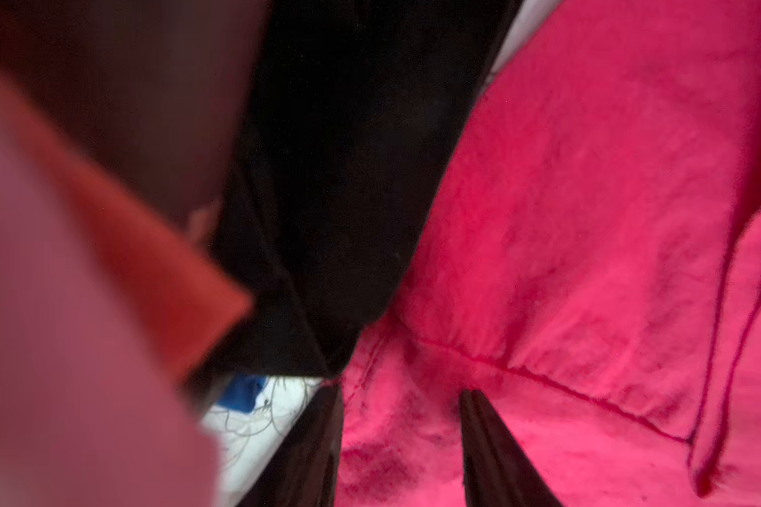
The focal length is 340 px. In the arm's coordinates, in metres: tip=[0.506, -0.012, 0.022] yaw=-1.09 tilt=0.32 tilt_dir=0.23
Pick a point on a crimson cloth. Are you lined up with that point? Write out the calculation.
Crimson cloth: pixel (653, 277)
Where the gripper would land: (404, 397)
Error right in the image ≈ 0.071 m
Error up in the image ≈ 0.033 m
Image right, in the arm's axes = (cos(yaw), sin(yaw)) = (cos(-1.09), sin(-1.09)) = (0.462, -0.887)
Image up, in the arm's axes = (-sin(yaw), cos(yaw)) = (0.887, 0.462)
Move = error right * image right + error up * image up = 0.071 * (0.462, -0.887) + 0.033 * (0.887, 0.462) = (0.062, -0.048) m
Target = tip + move = (0.506, -0.012) + (0.062, -0.048) = (0.568, -0.060) m
Distance to move = sqrt(0.062^2 + (-0.048)^2) = 0.078 m
Lined up (within 0.02 m)? 0.078 >= 0.02, so no
